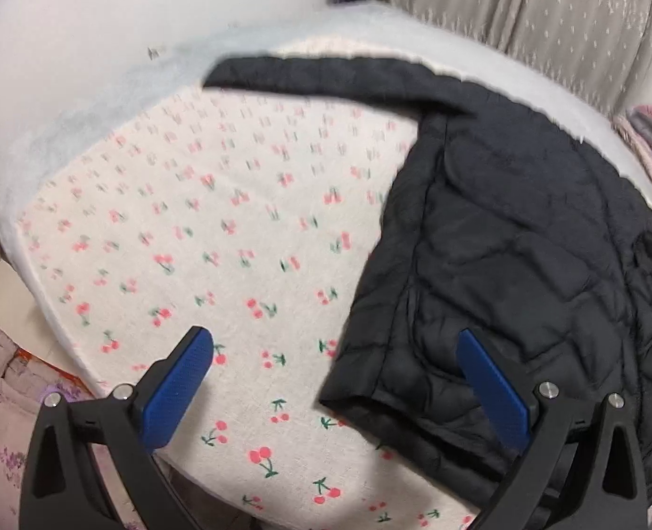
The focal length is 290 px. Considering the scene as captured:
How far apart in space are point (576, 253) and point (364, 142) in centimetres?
22.9

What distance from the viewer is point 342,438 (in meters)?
0.135

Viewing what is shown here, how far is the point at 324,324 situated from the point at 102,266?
0.173 metres

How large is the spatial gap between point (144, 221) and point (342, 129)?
0.706 ft

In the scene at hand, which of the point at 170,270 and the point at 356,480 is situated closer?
the point at 356,480

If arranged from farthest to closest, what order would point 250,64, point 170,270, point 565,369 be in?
point 250,64, point 170,270, point 565,369

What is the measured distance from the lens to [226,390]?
141 millimetres

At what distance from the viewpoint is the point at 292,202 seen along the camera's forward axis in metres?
0.219

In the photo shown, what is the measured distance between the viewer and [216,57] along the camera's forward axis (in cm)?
40.0

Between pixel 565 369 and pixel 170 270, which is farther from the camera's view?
pixel 170 270

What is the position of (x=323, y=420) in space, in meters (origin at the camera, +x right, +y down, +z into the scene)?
(-0.002, 0.083, 0.139)

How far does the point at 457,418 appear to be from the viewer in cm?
12.2

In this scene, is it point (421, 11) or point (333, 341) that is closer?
point (333, 341)

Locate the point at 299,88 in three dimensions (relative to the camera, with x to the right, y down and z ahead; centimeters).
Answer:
(-3.6, -22.7, 32.2)

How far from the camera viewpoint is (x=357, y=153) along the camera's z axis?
26.2 cm

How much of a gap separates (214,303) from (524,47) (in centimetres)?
271.3

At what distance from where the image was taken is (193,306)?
0.545ft

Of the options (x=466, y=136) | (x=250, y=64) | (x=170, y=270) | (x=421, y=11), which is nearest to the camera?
(x=170, y=270)

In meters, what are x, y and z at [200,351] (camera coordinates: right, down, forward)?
(-0.048, 0.034, 0.100)

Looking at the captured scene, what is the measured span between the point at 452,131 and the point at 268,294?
0.260 meters

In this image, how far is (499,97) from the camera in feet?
1.047

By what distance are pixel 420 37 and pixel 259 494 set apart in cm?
104.7

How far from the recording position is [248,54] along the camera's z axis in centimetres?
37.6
